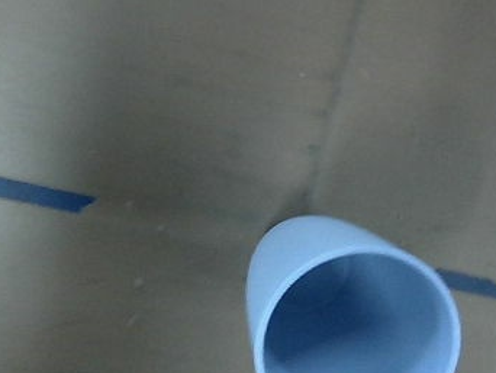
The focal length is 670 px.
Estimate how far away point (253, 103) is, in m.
0.336
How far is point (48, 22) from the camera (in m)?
0.317
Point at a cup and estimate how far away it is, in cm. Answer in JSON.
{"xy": [354, 321], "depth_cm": 32.6}
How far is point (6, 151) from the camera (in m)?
0.323
